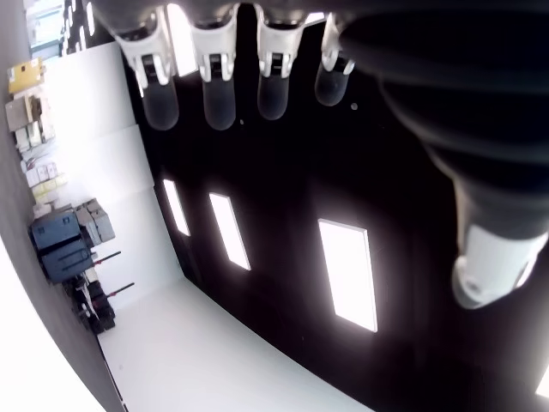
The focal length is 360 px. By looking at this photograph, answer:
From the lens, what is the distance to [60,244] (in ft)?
13.63

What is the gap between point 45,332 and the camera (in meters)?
0.48

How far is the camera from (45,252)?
4.01m

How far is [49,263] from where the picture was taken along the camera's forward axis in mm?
3970
